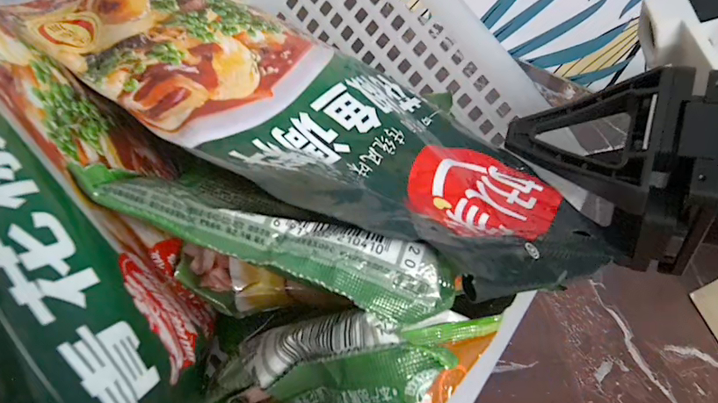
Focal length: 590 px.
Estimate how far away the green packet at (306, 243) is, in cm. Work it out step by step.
Physical size ~ 10.3 cm
Opposite edges: (134, 172), (451, 304)
Apparent size = sqrt((451 - 134)**2 + (304 - 172)**2) = 343 px
Distance = focal length * physical size / apparent size = 590 * 10.3 / 343 = 17.7 cm
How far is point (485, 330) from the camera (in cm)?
19.5
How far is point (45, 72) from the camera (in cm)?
18.4
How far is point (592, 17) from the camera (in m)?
0.686
